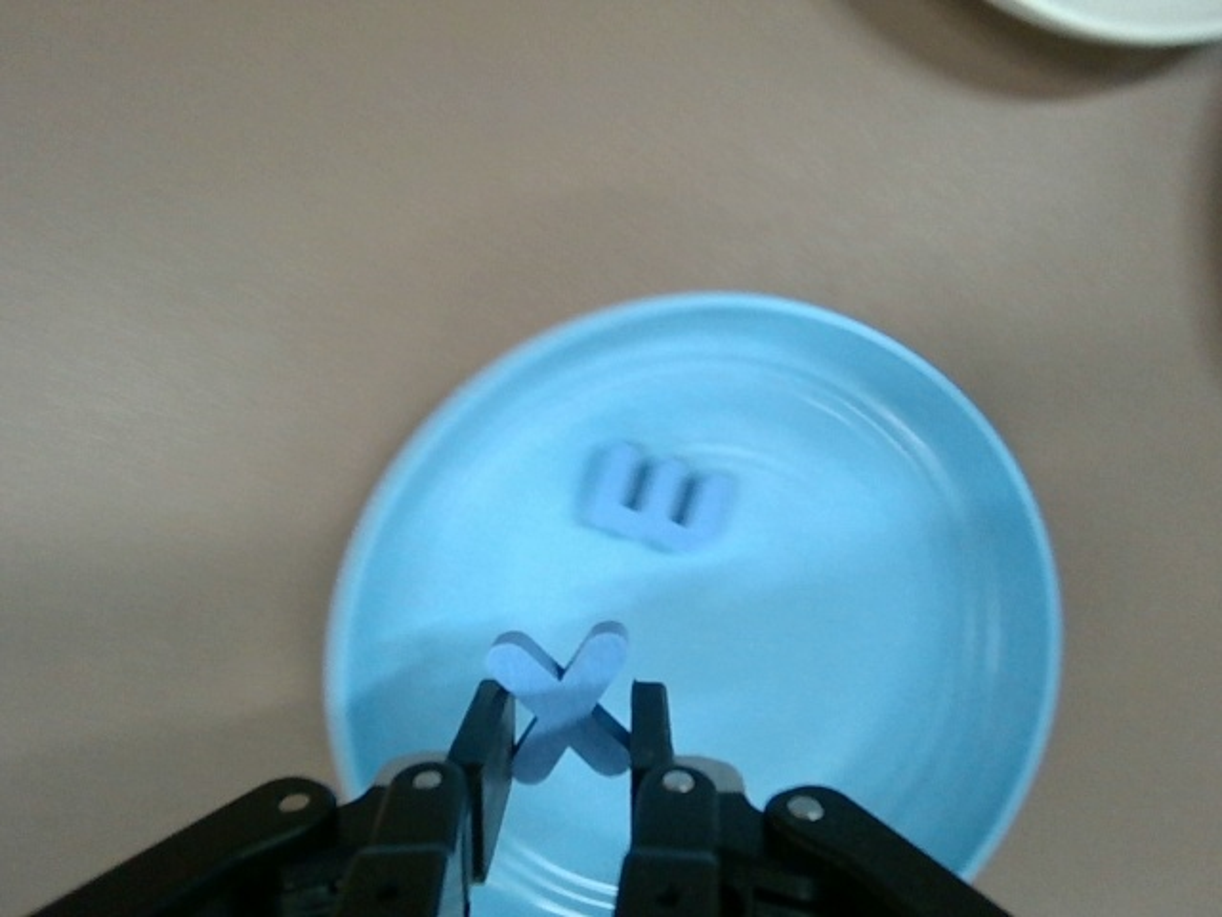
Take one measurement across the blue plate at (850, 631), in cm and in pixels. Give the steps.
Physical size: about 19.0 cm
Edge pixels: (364, 517), (1058, 612)
Apparent size = sqrt((1058 - 364)^2 + (612 - 517)^2) = 700 px
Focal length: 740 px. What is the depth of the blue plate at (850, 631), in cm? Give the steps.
Distance = focal length * physical size / apparent size = 740 * 19.0 / 700 = 20.1 cm
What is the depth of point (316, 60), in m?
0.192
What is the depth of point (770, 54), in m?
0.208
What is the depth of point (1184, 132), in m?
0.227
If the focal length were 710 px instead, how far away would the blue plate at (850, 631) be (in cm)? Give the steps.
Distance = focal length * physical size / apparent size = 710 * 19.0 / 700 = 19.3 cm
